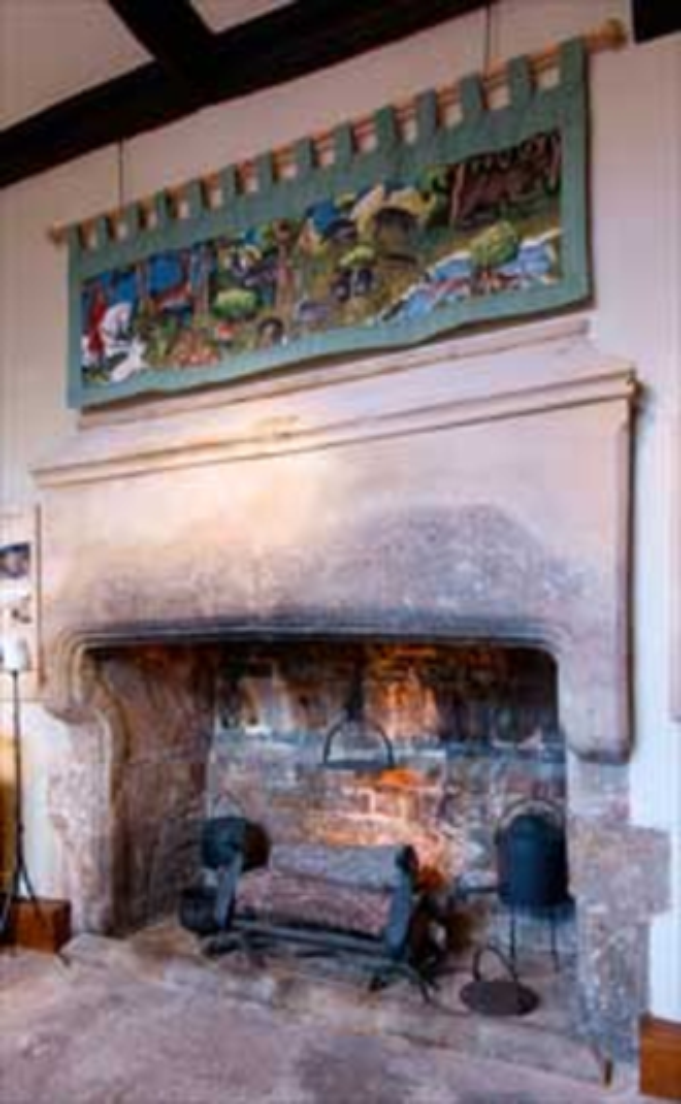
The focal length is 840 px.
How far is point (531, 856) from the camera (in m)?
2.580
